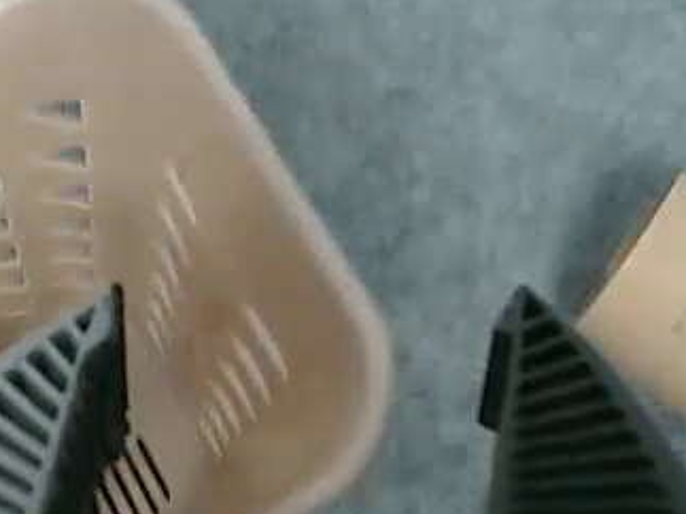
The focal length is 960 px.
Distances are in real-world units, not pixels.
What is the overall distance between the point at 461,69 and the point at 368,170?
48mm

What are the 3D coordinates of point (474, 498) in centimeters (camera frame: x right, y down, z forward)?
(3.3, 6.2, 25.8)

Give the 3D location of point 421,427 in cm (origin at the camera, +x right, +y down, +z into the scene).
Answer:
(2.0, 4.5, 26.2)

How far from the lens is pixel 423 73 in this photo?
0.302m

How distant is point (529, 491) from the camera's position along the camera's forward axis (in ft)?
0.315

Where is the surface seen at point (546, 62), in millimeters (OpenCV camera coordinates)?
(64, -61, 310)

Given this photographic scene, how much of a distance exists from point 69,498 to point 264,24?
226 mm

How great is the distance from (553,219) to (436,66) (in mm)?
60

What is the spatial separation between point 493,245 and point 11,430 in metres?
0.203

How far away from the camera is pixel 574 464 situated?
0.327 ft

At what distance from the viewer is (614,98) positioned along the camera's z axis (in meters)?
0.308

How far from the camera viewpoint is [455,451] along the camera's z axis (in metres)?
0.261

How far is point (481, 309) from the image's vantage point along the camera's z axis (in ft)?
0.908

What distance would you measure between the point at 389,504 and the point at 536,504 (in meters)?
0.164

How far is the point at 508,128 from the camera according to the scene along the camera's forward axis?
29.9 centimetres

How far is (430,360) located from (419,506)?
39 millimetres

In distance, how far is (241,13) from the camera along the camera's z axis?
302mm

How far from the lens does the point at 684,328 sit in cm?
27.8
